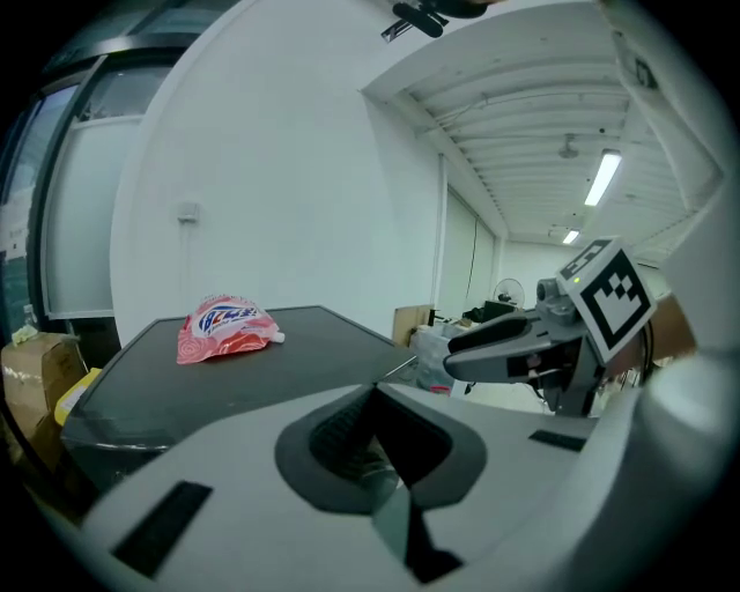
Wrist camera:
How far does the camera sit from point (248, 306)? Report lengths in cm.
Its depth is about 38.5cm.
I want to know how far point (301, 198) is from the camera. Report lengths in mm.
Estimated at 800mm.
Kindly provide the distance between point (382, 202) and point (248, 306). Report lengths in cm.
That's roughly 109.0cm.
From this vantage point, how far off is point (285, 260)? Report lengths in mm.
Around 813mm.
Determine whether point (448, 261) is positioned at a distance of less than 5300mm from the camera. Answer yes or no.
Yes
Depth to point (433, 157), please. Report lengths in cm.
It's about 147.1cm away.
